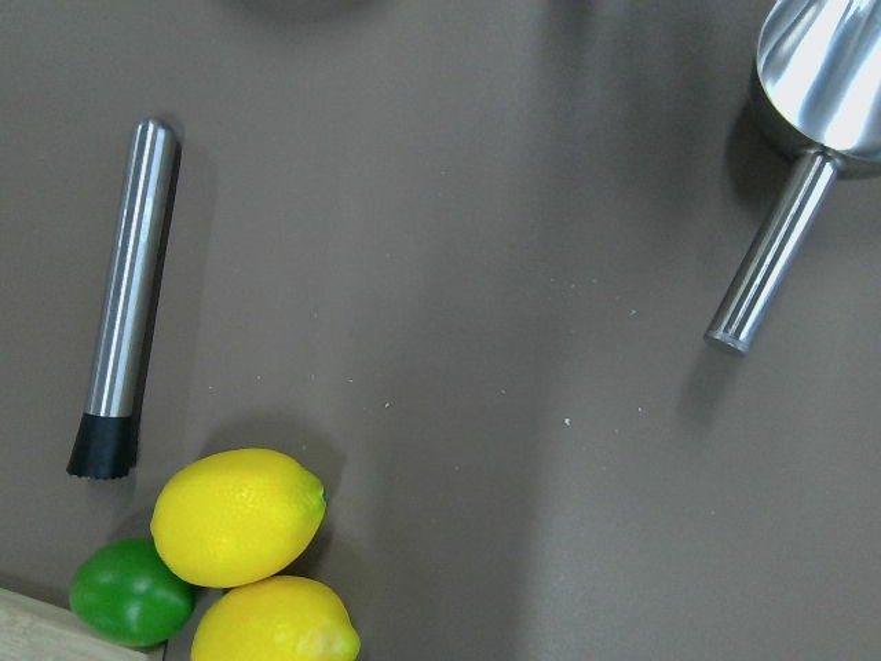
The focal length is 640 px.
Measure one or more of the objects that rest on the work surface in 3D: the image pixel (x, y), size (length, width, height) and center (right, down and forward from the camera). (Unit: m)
- yellow lemon: [230, 518]; [0.078, 0.063, 0.059]; [-0.098, 0.093, 0.333] m
- metal muddler: [106, 444]; [0.203, 0.026, 0.026]; [-0.177, -0.019, 0.369] m

